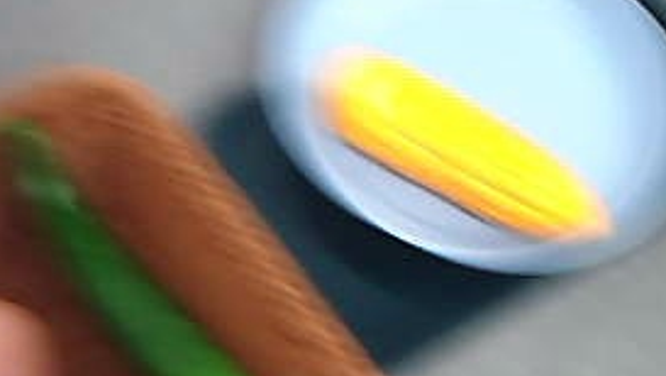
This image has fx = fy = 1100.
**Question:** How long is the corn located at column 403, row 118, as best you can tell (cm)? Round it.
**Answer:** ~16 centimetres.

**Question:** Judging by the image, how wide do you think the corn located at column 403, row 118 is (cm)? Round it.
**Answer:** ~5 centimetres.

**Question:** Can you estimate how far the corn located at column 403, row 118 is from the green pepper located at column 186, row 367 (cm)? Round it.
**Answer:** ~16 centimetres.

**Question:** Along the viewing direction, how far away is the green pepper located at column 186, row 367 (cm)? Round it.
**Answer:** ~44 centimetres.

